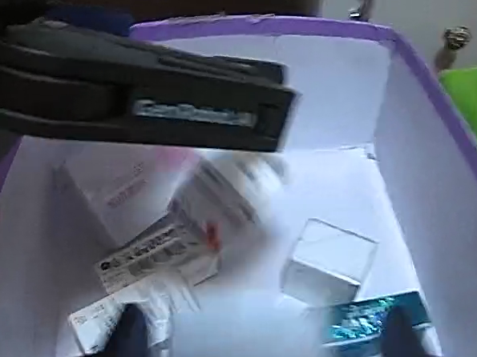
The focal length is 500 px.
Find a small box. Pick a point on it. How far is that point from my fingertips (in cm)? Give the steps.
Where the fingertips would meet: at (267, 321), depth ~ 12.9 cm
Small box: at (331, 261), depth ~ 26.9 cm
Ahead = object depth - fingertip depth = 26.9 - 12.9 = 14.0 cm
Right of the fingertips ~ 3.7 cm
Down from the fingertips ~ 0.5 cm
Total distance = sqrt(ahead**2 + right**2 + down**2) = sqrt(14.0**2 + 3.7**2 + 0.5**2) = 14.5 cm
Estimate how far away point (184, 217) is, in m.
0.31
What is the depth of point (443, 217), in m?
0.28
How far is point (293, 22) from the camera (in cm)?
32.4
